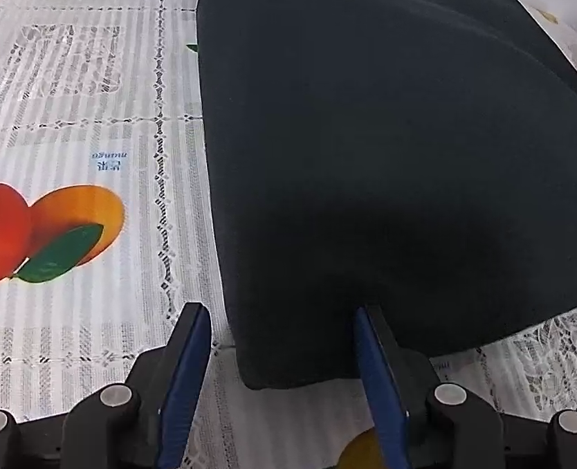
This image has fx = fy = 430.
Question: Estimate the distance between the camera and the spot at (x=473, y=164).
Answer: 6.2 inches from the camera.

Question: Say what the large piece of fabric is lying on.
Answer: The large piece of fabric is lying on a white covering printed with fruit.

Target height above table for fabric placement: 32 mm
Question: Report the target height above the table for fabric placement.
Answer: The target height above the table for fabric placement is 32 mm.

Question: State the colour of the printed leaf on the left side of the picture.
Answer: The printed leaf is green.

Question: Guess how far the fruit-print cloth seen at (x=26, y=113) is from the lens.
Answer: Its depth is about 7.6 inches.

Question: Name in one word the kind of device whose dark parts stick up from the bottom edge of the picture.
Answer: Gripper.

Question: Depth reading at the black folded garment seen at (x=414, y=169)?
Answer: I'd say 6.0 inches.

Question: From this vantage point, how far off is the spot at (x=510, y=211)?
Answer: 6.1 inches.

